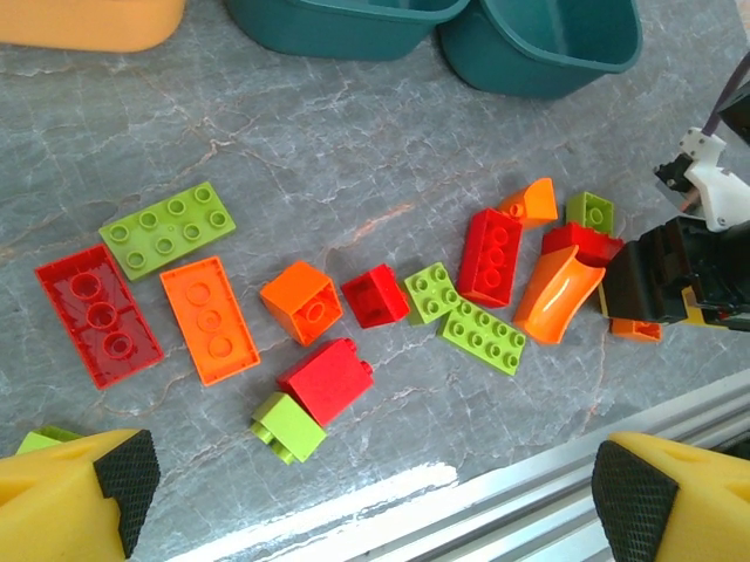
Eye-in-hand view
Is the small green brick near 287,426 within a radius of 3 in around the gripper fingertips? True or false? False.
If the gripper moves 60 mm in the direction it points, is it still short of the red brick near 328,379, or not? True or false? True.
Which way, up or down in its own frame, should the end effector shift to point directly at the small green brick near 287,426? Down.
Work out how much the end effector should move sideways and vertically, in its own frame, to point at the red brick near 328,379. 0.025 m left / 0.082 m down.
